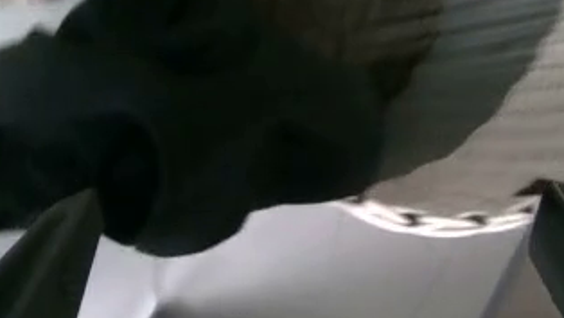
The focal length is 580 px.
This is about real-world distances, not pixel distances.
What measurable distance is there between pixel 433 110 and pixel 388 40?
0.161 metres

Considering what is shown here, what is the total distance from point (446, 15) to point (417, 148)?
0.813ft

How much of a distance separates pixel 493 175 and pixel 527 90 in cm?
14.7

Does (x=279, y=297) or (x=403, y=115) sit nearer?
(x=403, y=115)

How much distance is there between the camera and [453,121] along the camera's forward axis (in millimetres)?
538

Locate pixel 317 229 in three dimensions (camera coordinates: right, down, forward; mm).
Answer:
(51, 104, 862)

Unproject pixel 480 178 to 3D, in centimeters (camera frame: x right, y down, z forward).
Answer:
(13.3, 1.4, 39.5)

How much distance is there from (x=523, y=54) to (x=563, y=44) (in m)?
0.036

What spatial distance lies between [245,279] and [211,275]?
0.174 feet

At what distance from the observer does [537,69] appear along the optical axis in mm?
527

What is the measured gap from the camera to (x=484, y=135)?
0.479 meters

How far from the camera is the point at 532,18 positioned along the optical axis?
0.589 m

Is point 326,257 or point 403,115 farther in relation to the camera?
point 326,257

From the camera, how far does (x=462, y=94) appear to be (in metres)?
0.572

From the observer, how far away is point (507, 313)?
1.032 meters

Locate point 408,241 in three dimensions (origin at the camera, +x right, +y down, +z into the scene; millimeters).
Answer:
(207, 136, 952)

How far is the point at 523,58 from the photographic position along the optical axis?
555 mm

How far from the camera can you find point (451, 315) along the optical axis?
1040mm

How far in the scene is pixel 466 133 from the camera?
502mm

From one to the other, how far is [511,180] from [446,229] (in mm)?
87
